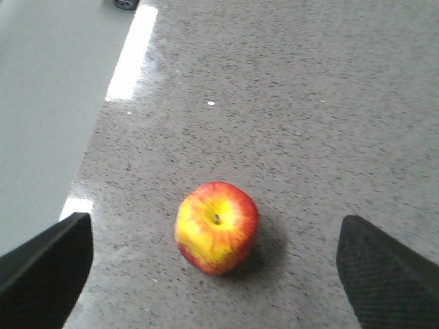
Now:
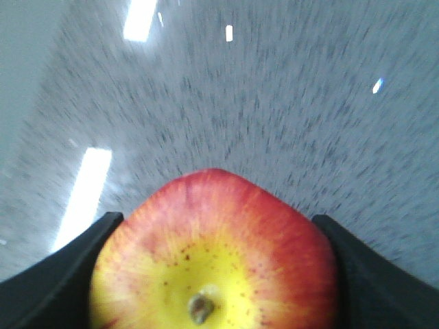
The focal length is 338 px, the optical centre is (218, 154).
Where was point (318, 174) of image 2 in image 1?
[259, 177]
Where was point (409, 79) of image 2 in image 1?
[312, 122]
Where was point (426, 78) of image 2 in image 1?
[322, 121]
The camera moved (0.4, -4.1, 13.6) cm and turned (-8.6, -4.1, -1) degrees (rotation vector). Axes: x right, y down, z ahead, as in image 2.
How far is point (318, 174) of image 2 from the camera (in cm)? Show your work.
Match in image 1: (259, 177)
Lens distortion: small
Corrected for the turn = (259, 177) rotated by (8.6, 4.1, 1) degrees = (284, 127)
Parallax in y = 127 − 174 = -47 px
Pixels from centre = 127 − 154 = -27 px
Depth = (focal length × move down − pixels from centre × move ahead) / parallax = (338 × (-4.1) − (-27) × 13.6) / (-47) = (-1385.8 − (-367.2)) / (-47) = -1018.6 / (-47) = 21.7 cm
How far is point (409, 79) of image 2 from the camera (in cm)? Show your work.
Match in image 1: (312, 122)
Lens distortion: small
Corrected for the turn = (312, 122) rotated by (8.6, 4.1, 1) degrees = (343, 70)
Parallax in x = 343 − 409 = -66 px
Pixels from centre = 343 − 218 = 125 px
Depth = (focal length × move right − pixels from centre × move ahead) / parallax = (338 × 0.4 − 125 × 13.6) / (-66) = (135.2 − 1700) / (-66) = -1564.8 / (-66) = 23.7 cm
